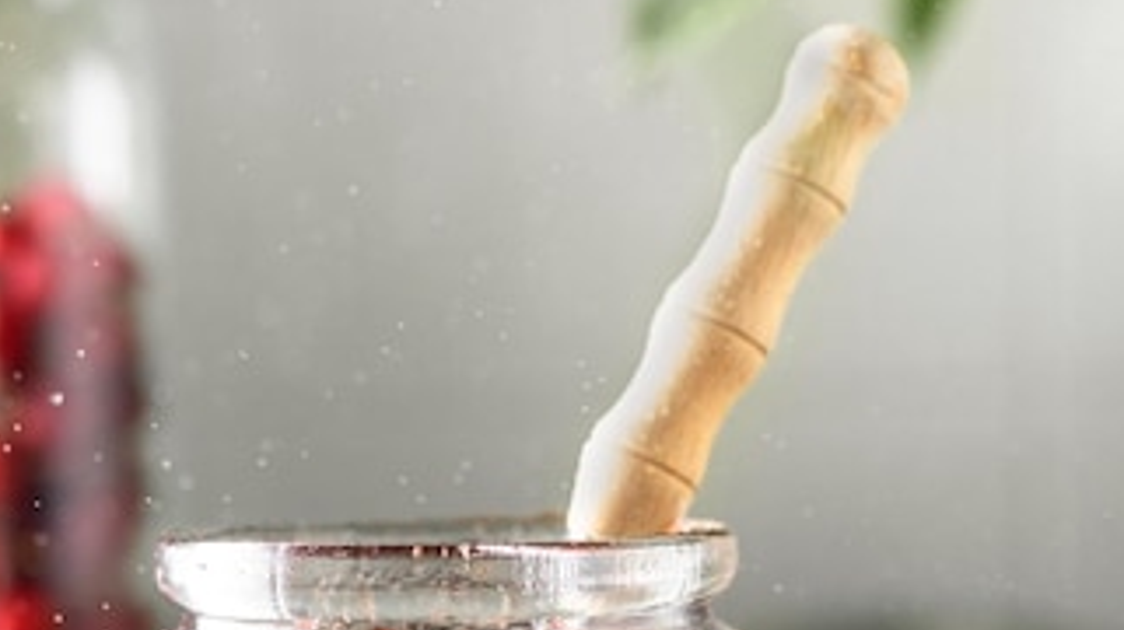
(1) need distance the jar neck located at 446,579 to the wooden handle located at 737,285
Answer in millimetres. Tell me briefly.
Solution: They're about 54 mm apart.
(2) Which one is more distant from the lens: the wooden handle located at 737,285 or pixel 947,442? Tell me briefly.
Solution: The farther one is pixel 947,442.
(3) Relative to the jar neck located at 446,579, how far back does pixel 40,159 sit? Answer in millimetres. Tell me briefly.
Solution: Approximately 181 mm.
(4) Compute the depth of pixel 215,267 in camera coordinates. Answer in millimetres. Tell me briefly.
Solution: About 697 mm.
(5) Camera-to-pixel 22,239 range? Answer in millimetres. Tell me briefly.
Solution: Roughly 675 mm.
